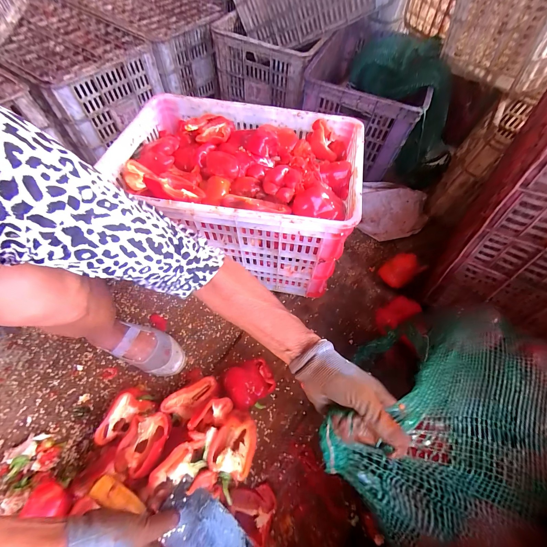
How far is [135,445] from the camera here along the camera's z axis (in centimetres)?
43.9

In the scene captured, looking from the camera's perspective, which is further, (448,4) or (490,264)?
(448,4)

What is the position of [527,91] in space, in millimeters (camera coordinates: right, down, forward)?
(733, -524, 716)

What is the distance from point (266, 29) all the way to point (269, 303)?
0.999 meters

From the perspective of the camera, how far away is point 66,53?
0.665m

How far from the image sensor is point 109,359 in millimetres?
585

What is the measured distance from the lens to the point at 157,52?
0.725 m

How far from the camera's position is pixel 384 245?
31.40 inches

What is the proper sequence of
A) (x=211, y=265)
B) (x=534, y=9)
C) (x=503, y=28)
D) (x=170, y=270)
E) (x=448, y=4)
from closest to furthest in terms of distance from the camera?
(x=170, y=270), (x=211, y=265), (x=534, y=9), (x=503, y=28), (x=448, y=4)

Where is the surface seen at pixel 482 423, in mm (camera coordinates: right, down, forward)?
(252, 181, 299)

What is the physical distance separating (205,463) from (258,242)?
406mm

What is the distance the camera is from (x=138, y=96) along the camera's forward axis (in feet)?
2.418

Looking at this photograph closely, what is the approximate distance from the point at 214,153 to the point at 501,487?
678 millimetres

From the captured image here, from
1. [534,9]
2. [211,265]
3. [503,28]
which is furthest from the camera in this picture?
[503,28]

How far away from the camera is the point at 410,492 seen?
279 millimetres

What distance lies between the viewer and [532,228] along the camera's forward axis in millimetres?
417

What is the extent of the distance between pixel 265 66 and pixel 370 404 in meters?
1.002

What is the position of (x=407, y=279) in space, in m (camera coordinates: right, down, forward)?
(0.359, 0.016, 0.667)

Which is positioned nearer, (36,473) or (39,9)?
(36,473)

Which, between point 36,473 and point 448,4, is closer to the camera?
point 36,473

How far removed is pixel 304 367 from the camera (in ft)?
0.979

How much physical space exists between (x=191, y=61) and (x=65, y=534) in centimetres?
113.3

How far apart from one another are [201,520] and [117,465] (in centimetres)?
16.5
